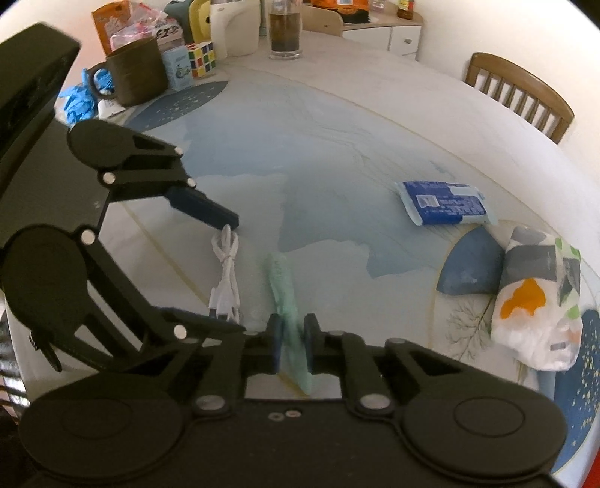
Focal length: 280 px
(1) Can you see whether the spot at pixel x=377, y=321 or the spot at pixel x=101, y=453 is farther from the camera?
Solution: The spot at pixel x=377, y=321 is farther.
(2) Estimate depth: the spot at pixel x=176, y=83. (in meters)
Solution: That's 0.351 meters.
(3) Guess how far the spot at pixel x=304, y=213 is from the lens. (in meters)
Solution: Maybe 0.222 meters.
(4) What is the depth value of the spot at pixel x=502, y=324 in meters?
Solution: 0.151 meters, roughly.
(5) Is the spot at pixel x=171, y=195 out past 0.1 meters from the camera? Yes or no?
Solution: yes
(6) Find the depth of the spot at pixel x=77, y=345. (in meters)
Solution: 0.080 meters, roughly.
